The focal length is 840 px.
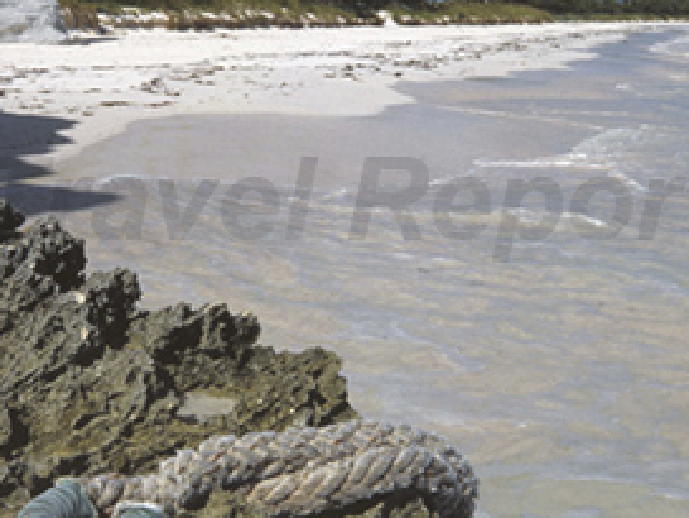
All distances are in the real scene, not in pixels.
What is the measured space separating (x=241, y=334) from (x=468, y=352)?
1274 millimetres

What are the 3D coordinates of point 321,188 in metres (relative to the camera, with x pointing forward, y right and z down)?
(5.49, -0.16, -0.46)

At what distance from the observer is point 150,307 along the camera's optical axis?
10.7 feet

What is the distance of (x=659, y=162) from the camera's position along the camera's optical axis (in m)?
7.12

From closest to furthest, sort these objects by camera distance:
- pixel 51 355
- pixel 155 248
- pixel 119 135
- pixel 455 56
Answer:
pixel 51 355 → pixel 155 248 → pixel 119 135 → pixel 455 56

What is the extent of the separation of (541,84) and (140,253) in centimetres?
1051

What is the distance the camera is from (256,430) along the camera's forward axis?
6.04ft

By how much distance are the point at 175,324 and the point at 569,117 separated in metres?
8.36

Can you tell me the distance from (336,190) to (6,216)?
3369 millimetres

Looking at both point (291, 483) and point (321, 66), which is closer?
point (291, 483)

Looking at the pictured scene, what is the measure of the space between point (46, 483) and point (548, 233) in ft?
12.0

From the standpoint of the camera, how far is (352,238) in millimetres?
4474

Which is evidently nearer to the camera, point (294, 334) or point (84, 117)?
point (294, 334)

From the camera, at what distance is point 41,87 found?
937 centimetres

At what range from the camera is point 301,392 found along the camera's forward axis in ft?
6.38

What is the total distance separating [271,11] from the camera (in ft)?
96.3

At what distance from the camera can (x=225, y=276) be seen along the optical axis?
3.76 meters

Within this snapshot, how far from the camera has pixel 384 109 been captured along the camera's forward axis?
9125 mm

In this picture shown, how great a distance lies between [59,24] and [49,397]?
1651cm

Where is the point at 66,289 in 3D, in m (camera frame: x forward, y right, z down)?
(2.08, -0.71, 0.08)

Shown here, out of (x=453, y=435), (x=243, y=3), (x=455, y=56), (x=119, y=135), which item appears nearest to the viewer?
(x=453, y=435)

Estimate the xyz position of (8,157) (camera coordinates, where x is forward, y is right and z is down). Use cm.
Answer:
(560, -236, -71)

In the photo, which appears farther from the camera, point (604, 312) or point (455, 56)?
point (455, 56)
